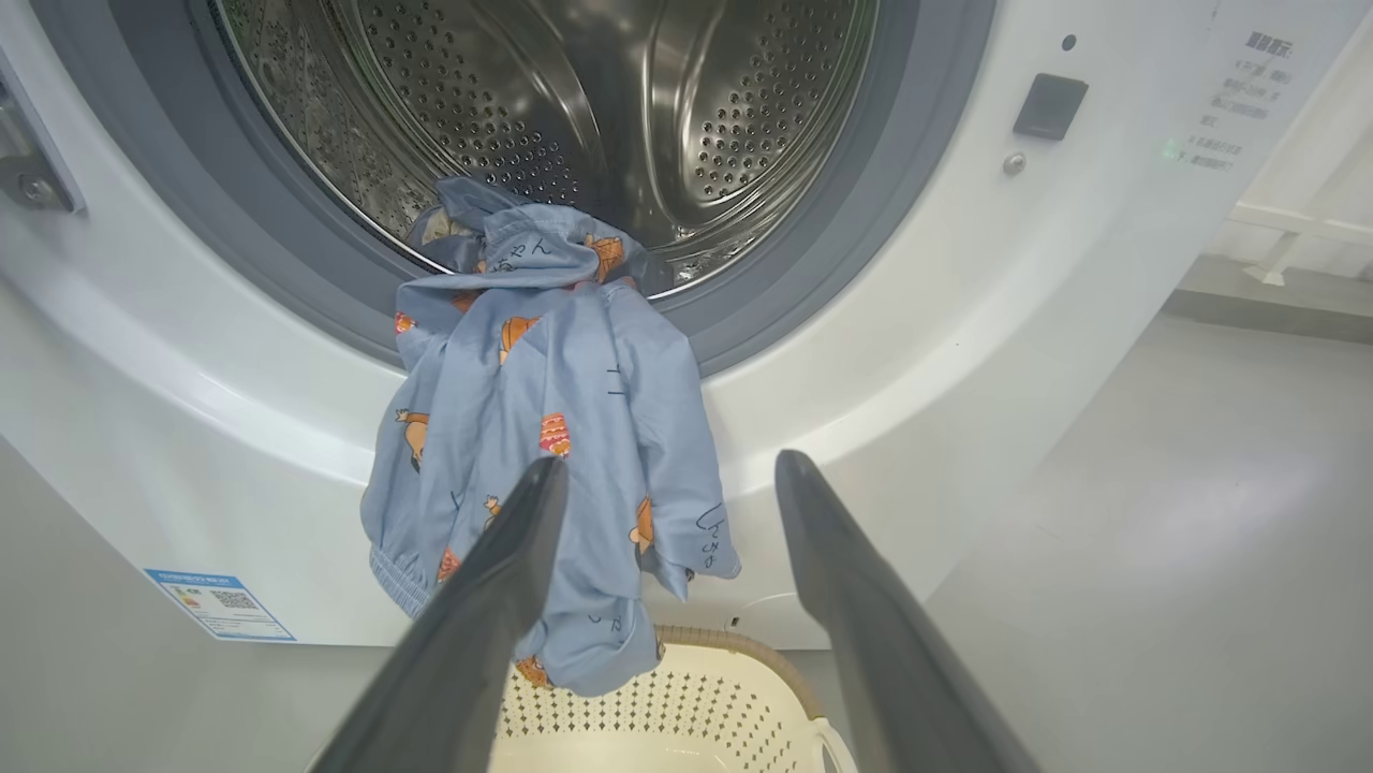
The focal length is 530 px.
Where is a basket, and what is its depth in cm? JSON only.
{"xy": [717, 712], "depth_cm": 38.9}
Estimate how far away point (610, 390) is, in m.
0.250
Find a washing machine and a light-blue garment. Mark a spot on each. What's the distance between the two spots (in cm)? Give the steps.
Washing machine: at (927, 180), depth ≈ 21.5 cm
Light-blue garment: at (588, 398), depth ≈ 24.8 cm
Difference in the image plane ≈ 17.3 cm
Depth difference = 24.8 − 21.5 = 3.3 cm
Straight-line distance = √(difference in the image plane² + depth difference²) = √(17.3² + 3.3²) = 17.6 cm
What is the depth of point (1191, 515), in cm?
65.9
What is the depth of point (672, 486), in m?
0.261
